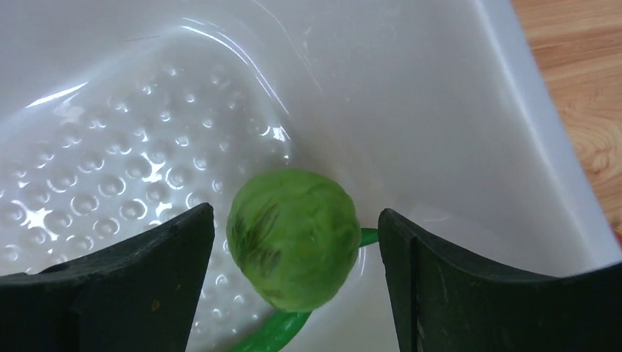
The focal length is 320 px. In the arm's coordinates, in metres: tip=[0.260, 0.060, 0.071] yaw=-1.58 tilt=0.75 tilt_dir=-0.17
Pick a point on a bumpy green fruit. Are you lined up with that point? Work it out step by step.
Bumpy green fruit: at (292, 224)
Going straight down, the gripper lands at: (295, 212)
Gap right in the image: about -0.003 m
Gap up in the image: about -0.001 m
Image right, in the arm's axes = (cos(yaw), sin(yaw)) = (cos(-1.58), sin(-1.58)) = (-0.009, -1.000)
Image up, in the arm's axes = (-sin(yaw), cos(yaw)) = (1.000, -0.009)
Move = gap right * image right + gap up * image up = -0.003 * (-0.009, -1.000) + (-0.001) * (1.000, -0.009) = (-0.001, 0.003) m
New position = tip + move = (0.260, 0.060) + (-0.001, 0.003) = (0.259, 0.063) m
Distance to move = sqrt((-0.001)^2 + 0.003^2) = 0.003 m
Lined up (within 0.02 m)? 0.003 < 0.02, so yes
